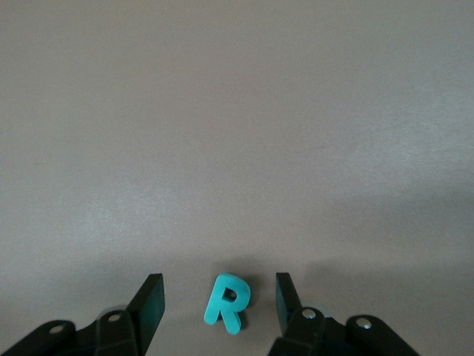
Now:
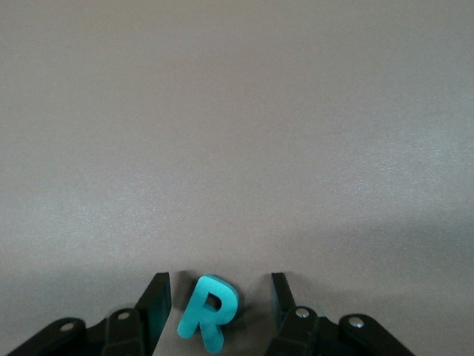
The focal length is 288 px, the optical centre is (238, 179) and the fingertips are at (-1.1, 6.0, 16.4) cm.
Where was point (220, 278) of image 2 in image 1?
[234, 274]
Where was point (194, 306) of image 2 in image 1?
[215, 298]
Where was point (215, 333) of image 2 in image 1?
[233, 319]
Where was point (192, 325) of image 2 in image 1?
[215, 313]
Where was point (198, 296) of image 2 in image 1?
[217, 289]
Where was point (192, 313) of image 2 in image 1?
[214, 303]
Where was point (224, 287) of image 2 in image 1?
[237, 282]
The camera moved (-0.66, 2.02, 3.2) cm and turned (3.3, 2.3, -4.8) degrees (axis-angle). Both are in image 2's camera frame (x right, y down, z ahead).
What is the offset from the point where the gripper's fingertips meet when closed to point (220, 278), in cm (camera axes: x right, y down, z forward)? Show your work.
Match in image 1: (234, 274)
Lens distortion: small
With the camera's turn undone = (234, 274) rotated by (-3.3, -2.3, 4.8) degrees = (213, 292)
Disparity in y = 292 - 278 = 14 px
Pixels from centre = 292 - 179 = 113 px
Depth = (focal length * move down - pixels from centre * move ahead) / disparity = (288 * 2.02 - 113 * 3.2) / 14 = (581.76 - 361.6) / 14 = 220.16 / 14 = 15.7 cm
Right of the camera = (x - centre x) * depth / focal length = (220 - 238) * 15.7 / 288 = -1.0 cm
Down from the camera = (y - centre y) * depth / focal length = (278 - 179) * 15.7 / 288 = 5.4 cm
From the fingertips = (right, down, depth) - fingertips = (-1.0, 5.4, 15.7) - (-1.1, 6.0, 16.4) = (0.1, -0.6, -0.7) cm
Would the fingertips close on that exact spot? yes
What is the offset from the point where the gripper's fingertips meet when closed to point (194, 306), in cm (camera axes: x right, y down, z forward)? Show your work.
Match in image 1: (215, 298)
Lens distortion: small
With the camera's turn undone = (215, 298) rotated by (-3.3, -2.3, 4.8) degrees = (192, 316)
Disparity in y = 316 - 306 = 10 px
Pixels from centre = 316 - 179 = 137 px
Depth = (focal length * move down - pixels from centre * move ahead) / disparity = (288 * 2.02 - 137 * 3.2) / 10 = (581.76 - 438.4) / 10 = 143.36 / 10 = 14.3 cm
Right of the camera = (x - centre x) * depth / focal length = (194 - 238) * 14.3 / 288 = -2.2 cm
Down from the camera = (y - centre y) * depth / focal length = (306 - 179) * 14.3 / 288 = 6.3 cm
From the fingertips = (right, down, depth) - fingertips = (-2.2, 6.3, 14.3) - (-1.1, 6.0, 16.4) = (-1.1, 0.3, -2.1) cm
Would the fingertips close on that exact spot? yes
